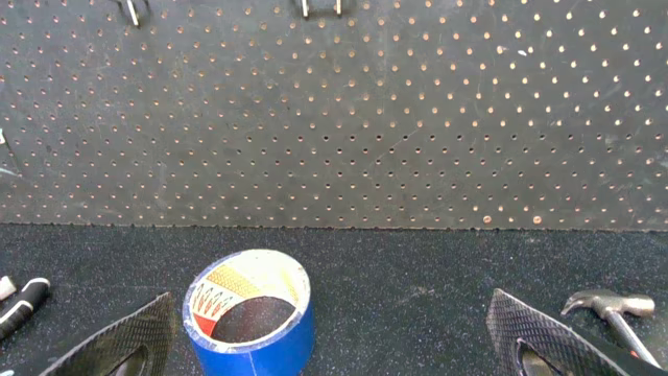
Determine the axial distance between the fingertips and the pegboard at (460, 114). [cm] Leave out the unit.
24.1
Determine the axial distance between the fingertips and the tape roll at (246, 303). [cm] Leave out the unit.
13.9
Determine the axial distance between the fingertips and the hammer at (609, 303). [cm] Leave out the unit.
12.4
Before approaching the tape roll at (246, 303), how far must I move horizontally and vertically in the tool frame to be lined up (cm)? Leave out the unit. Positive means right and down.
(-7.6, 15.1)
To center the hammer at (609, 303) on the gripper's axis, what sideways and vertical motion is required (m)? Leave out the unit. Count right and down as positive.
(0.215, 0.130)
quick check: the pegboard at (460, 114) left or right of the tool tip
right
